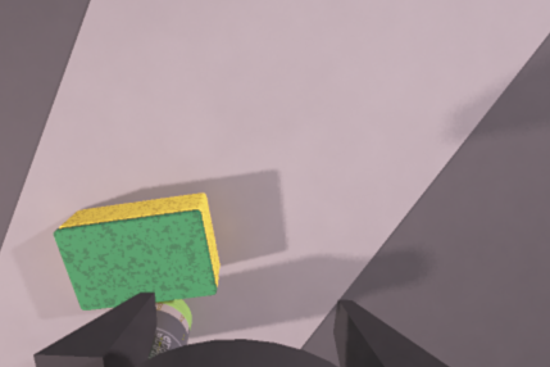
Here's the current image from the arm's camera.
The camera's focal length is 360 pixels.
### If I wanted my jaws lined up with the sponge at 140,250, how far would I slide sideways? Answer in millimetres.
70 mm to the left.

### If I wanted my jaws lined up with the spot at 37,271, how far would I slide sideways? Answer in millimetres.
167 mm to the left.

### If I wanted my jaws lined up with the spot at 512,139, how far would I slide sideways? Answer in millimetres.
181 mm to the right.

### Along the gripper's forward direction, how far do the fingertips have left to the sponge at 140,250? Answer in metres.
0.080 m.

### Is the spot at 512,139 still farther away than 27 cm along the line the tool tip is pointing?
No.

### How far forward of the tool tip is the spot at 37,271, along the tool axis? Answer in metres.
0.116 m.

